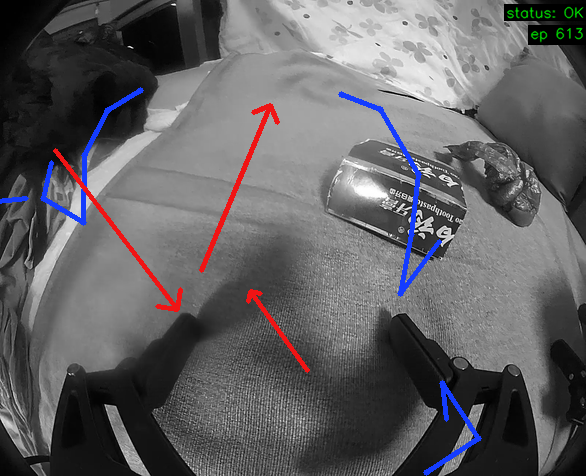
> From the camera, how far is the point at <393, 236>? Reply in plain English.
5.5 in from the camera.
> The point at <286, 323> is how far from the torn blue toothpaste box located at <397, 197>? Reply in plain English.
The distance is about 4.0 in.
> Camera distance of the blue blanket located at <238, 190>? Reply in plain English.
The camera is 6.8 in from the blue blanket located at <238, 190>.
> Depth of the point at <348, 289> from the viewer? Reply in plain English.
I'd say 4.8 in.
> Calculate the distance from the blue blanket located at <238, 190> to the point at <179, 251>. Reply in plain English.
I'd say 2.7 in.
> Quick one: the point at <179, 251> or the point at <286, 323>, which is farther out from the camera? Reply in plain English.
The point at <179, 251> sits farther back.
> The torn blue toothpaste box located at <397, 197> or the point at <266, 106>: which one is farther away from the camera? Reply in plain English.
The point at <266, 106>, it's more distant.
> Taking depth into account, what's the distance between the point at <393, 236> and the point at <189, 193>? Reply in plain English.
Around 6.4 in, point to point.
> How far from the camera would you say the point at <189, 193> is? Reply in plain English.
Looks like 6.8 in.
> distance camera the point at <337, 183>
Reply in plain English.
The point at <337, 183> sits about 5.7 in away.
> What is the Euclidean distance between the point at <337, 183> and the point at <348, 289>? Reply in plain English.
I'd say 2.8 in.
